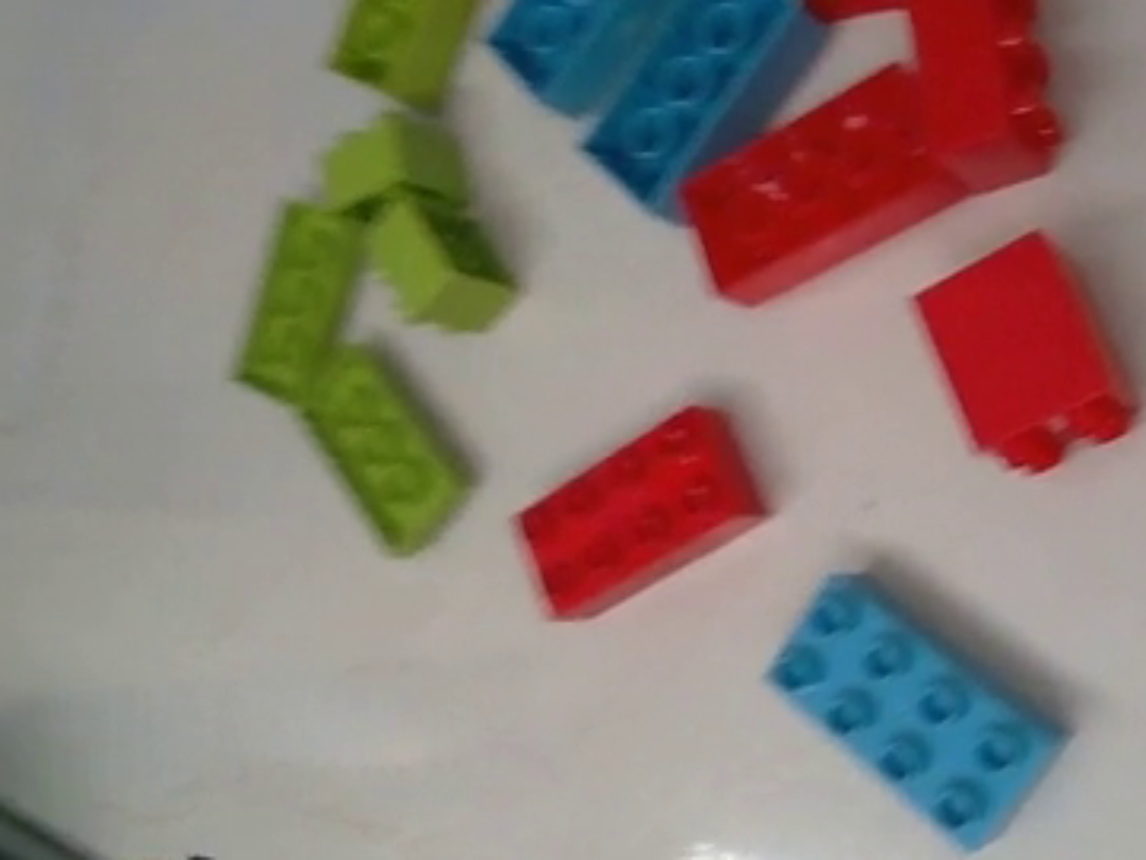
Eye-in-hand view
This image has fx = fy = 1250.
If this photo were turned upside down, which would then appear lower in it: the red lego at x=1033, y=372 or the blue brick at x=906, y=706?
The red lego.
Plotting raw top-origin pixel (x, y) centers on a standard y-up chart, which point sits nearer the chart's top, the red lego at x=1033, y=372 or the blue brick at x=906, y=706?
The blue brick.
